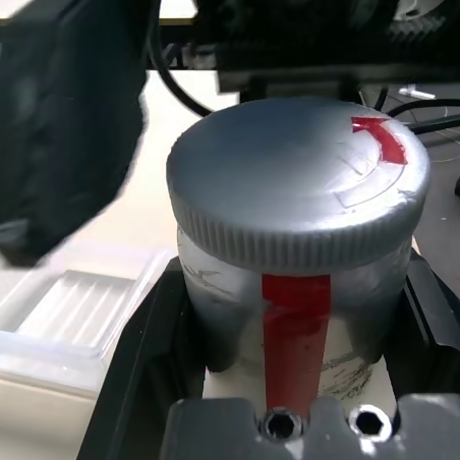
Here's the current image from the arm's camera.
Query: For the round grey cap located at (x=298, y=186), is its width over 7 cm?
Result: no
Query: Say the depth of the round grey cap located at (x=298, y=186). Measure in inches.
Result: 3.2
